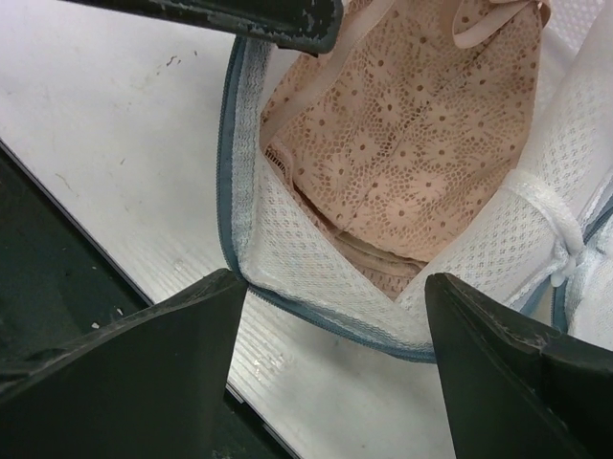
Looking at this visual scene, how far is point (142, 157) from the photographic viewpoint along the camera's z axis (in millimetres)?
256

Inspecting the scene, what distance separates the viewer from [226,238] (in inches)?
5.73

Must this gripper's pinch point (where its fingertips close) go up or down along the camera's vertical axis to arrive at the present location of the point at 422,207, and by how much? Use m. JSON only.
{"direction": "up", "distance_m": 0.030}

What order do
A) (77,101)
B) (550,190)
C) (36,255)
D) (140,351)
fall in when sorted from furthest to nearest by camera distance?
(77,101)
(36,255)
(550,190)
(140,351)

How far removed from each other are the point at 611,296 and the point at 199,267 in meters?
0.217

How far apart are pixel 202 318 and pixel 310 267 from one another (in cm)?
4.8

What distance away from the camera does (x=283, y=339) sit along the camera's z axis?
21.7cm

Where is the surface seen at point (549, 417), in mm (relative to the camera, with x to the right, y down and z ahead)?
(39, 30, 63)

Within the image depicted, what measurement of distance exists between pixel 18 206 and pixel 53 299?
0.063m

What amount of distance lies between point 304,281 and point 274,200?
31mm

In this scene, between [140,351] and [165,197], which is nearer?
[140,351]

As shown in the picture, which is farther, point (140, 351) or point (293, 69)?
point (293, 69)

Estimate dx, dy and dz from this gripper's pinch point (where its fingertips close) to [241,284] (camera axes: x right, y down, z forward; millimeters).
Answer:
(-32, 2, 2)

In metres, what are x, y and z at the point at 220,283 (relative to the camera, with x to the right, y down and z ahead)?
(-0.026, 0.017, 0.130)

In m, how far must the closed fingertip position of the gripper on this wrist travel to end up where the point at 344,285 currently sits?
0.005

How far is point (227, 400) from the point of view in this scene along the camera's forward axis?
0.214m

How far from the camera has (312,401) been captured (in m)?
0.208

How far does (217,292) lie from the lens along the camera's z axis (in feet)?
0.410

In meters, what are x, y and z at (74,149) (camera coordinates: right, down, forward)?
(-0.141, -0.049, 0.263)

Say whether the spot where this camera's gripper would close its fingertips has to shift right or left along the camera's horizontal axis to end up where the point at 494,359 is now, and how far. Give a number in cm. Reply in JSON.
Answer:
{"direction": "right", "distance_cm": 3.0}

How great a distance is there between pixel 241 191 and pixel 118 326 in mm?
60

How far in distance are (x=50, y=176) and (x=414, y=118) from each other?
0.217m

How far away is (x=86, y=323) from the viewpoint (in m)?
0.233

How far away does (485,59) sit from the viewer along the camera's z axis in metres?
0.213

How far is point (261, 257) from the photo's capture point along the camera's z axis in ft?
0.491

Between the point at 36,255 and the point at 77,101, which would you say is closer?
the point at 36,255

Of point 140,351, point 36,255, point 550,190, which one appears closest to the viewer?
point 140,351
